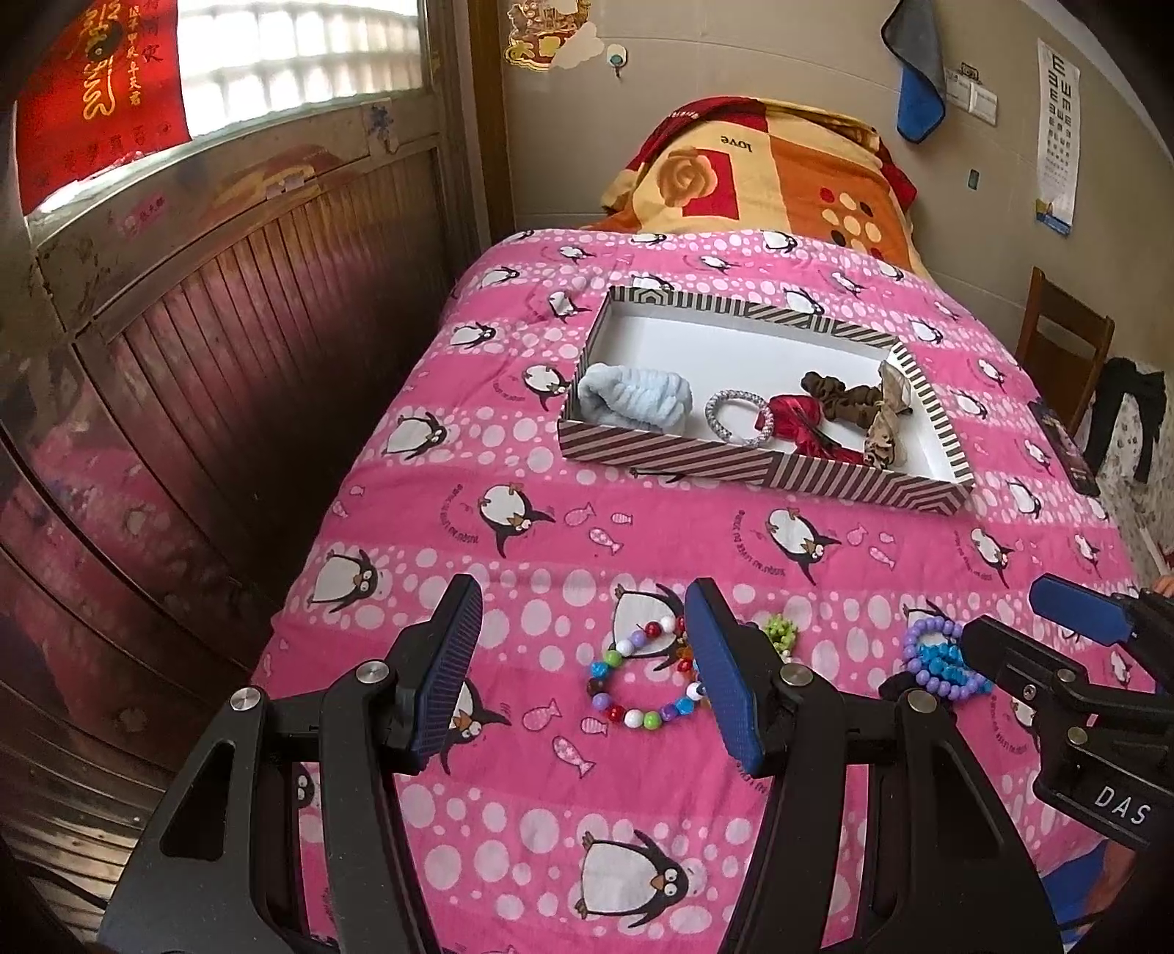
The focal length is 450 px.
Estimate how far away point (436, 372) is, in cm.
38.8
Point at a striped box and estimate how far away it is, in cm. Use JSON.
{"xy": [665, 457], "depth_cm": 29.9}
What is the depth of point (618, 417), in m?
0.324
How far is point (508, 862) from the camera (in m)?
0.153
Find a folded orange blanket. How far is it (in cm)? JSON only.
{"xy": [764, 177], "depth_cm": 57.3}
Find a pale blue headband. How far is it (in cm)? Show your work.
Location: (635, 395)
Endpoints: (576, 391), (692, 406)
Size in pixels = √((692 − 576)² + (406 − 391)²) = 117 px
True size ≈ 8.6 cm
Distance = focal length × true size ÷ size in pixels = 450 × 8.6 ÷ 117 = 33.1 cm
